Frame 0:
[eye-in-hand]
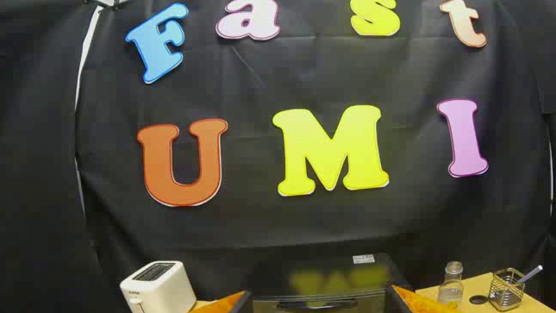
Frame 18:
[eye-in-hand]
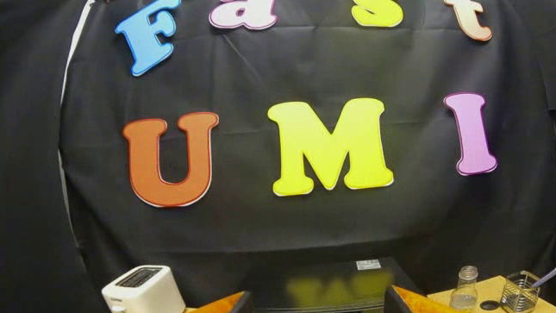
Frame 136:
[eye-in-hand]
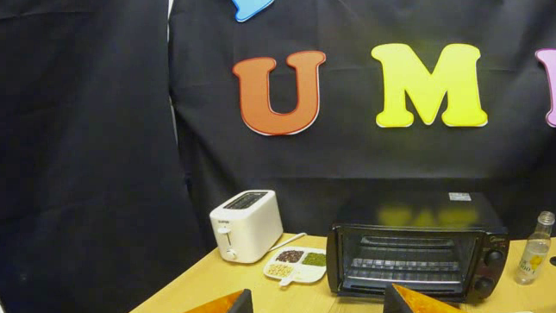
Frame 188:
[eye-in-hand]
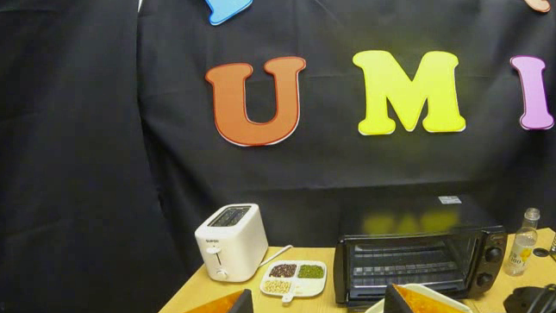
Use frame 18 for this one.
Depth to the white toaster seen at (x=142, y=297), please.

448 mm

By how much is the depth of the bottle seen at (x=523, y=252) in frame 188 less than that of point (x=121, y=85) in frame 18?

367 mm

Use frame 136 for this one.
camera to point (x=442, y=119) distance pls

671 mm

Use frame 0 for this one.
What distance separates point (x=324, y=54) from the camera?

836 mm

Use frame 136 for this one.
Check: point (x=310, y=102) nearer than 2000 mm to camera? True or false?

true

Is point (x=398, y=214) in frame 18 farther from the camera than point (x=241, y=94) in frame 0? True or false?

false

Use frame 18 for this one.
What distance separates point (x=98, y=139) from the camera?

706 mm

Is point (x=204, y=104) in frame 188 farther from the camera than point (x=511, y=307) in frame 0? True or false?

true

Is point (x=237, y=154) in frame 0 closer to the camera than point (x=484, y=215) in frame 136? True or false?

false

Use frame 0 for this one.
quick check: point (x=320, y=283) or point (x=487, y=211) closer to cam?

point (x=320, y=283)

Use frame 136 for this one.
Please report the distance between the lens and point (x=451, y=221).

387 mm

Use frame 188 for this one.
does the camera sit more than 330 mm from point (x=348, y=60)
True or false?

true

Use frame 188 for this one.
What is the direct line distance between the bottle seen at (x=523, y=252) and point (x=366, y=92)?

635 mm

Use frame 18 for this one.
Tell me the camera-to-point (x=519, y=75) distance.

667 mm

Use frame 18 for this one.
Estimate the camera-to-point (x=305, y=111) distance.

754 mm

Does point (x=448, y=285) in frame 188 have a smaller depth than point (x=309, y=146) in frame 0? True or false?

true

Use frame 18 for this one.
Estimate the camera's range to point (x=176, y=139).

746 mm

